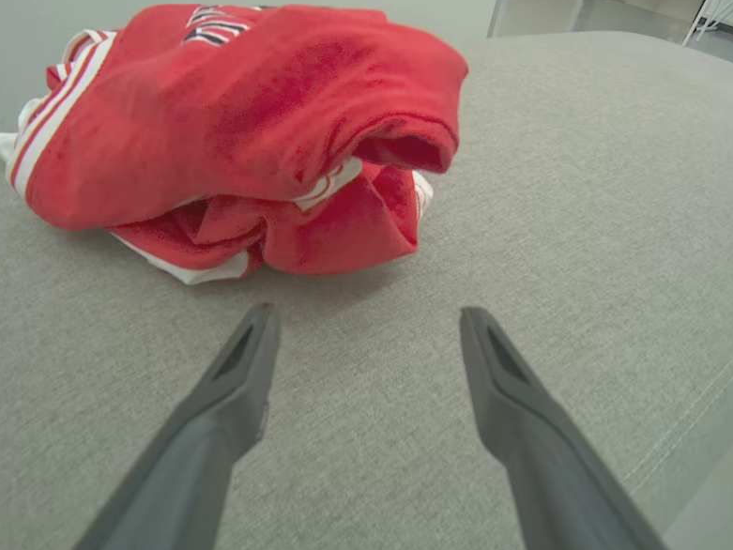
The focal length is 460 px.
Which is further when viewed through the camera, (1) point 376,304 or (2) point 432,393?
(1) point 376,304

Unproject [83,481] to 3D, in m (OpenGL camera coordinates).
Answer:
(-0.102, -0.075, -0.160)

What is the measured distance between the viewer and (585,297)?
9.92 inches

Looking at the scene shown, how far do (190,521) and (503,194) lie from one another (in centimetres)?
28.3

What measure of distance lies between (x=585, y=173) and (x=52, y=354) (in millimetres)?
354

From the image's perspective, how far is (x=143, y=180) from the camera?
6.72 inches

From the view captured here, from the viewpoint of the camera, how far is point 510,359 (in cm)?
9.2

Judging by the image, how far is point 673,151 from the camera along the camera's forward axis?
0.40 m

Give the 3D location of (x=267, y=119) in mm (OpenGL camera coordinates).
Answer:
(-29, 45, -134)

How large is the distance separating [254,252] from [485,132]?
0.24 metres

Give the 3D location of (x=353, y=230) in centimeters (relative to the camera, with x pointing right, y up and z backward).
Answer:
(-0.5, 1.8, -18.4)

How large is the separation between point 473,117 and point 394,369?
26.6cm

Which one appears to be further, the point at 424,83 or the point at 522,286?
the point at 522,286

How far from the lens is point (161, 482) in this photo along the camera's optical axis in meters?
0.06

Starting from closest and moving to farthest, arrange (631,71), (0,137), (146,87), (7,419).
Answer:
(146,87)
(7,419)
(0,137)
(631,71)

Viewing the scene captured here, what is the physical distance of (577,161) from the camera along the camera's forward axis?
0.36 meters

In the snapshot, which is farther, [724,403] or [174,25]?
[724,403]

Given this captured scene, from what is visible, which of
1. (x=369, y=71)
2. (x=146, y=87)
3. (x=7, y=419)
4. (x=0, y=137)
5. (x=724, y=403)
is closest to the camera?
(x=369, y=71)

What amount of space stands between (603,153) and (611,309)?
0.601 ft

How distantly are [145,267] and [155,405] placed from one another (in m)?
0.08

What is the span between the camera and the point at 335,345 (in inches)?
8.00

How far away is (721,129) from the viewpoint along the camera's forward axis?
463mm

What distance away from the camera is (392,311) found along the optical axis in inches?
8.72
